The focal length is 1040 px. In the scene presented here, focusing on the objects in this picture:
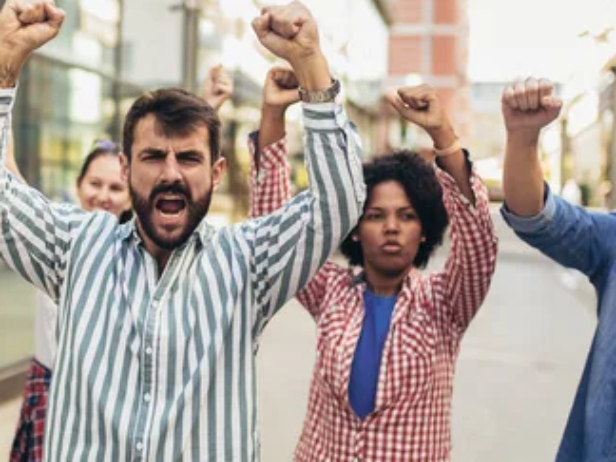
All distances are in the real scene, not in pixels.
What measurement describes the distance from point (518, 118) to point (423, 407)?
801 millimetres

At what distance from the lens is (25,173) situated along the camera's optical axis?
343 inches

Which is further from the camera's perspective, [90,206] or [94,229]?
[90,206]

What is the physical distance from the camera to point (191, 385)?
6.74ft

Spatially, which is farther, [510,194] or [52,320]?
[52,320]

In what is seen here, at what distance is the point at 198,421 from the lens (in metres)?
2.10

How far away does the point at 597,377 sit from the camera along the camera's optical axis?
9.09ft

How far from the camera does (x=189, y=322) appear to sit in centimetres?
209

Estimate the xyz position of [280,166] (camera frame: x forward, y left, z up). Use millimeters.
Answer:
(2764, 74, 172)

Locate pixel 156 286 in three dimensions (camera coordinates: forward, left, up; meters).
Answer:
(2.14, 0.31, -0.11)

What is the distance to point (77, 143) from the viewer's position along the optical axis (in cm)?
978

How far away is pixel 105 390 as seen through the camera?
2078 millimetres

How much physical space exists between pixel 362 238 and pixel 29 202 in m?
1.04

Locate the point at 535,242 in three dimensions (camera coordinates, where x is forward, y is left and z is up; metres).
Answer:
(2.74, -0.59, -0.03)

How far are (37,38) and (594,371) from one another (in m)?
1.68

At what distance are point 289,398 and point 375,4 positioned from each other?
30.2 metres

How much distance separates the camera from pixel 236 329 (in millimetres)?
2144

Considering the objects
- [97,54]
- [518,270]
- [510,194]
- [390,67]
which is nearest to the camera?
[510,194]

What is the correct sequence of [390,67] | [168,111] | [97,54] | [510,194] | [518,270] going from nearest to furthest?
[168,111]
[510,194]
[97,54]
[518,270]
[390,67]

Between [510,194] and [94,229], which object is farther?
[510,194]

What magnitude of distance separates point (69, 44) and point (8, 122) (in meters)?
7.82

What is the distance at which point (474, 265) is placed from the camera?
269 cm

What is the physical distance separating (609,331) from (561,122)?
76.1ft
